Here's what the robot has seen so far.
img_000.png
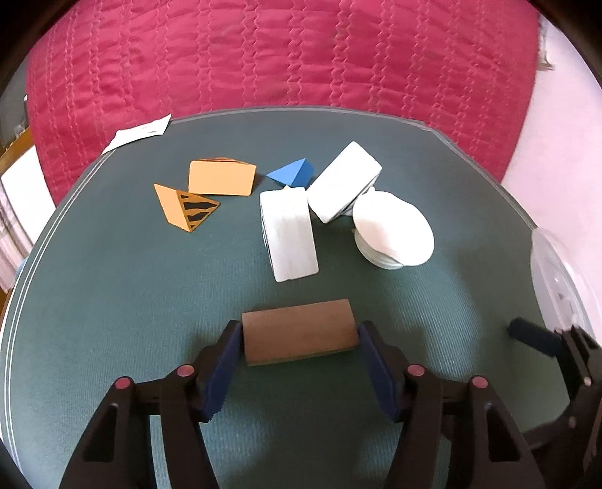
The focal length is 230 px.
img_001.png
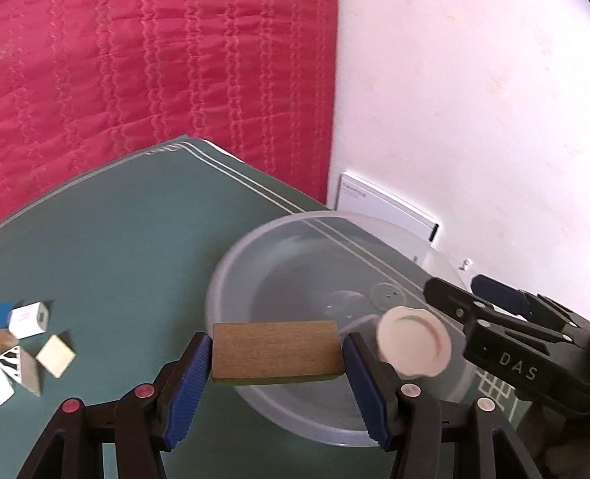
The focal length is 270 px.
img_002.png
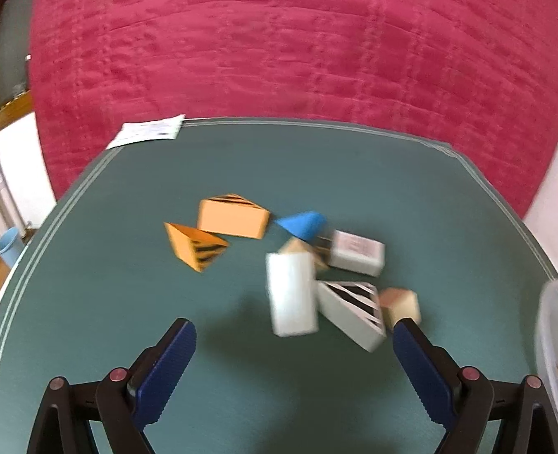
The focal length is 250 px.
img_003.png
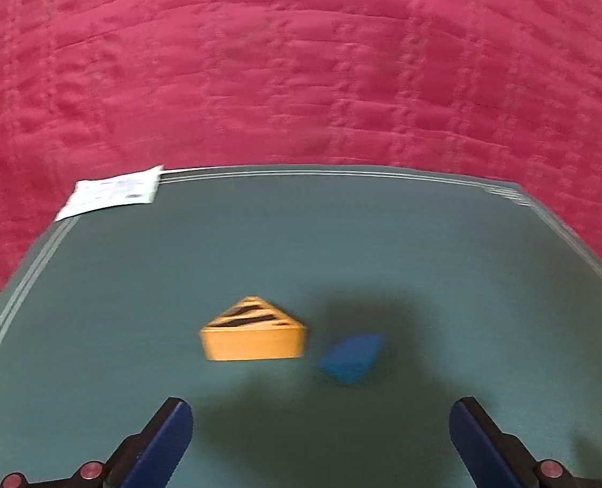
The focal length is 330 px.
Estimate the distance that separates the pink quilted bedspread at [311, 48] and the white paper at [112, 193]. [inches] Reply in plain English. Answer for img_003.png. Measured in 3D, the distance from the pink quilted bedspread at [311, 48] to the white paper at [112, 193] is 13.9 in.
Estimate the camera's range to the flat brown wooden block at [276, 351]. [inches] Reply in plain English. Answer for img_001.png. In camera coordinates, the flat brown wooden block at [276, 351] has a depth of 4.2 in.
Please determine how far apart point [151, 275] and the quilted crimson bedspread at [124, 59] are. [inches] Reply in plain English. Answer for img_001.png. In the real scene, point [151, 275] and the quilted crimson bedspread at [124, 59] are separated by 19.5 in, point to point.
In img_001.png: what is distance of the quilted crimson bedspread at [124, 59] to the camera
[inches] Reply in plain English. The estimated depth of the quilted crimson bedspread at [124, 59] from the camera is 15.5 in.
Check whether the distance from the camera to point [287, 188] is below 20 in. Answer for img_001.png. Yes.
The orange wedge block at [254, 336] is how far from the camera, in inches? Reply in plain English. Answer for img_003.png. The orange wedge block at [254, 336] sits 7.6 in from the camera.
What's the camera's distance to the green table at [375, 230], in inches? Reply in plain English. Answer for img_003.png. The distance from the camera to the green table at [375, 230] is 13.9 in.
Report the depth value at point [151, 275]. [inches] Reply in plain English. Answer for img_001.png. Relative to the camera, point [151, 275] sits at a depth of 9.8 in.
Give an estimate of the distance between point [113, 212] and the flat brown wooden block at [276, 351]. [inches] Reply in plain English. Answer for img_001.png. distance from point [113, 212] to the flat brown wooden block at [276, 351] is roughly 14.0 in
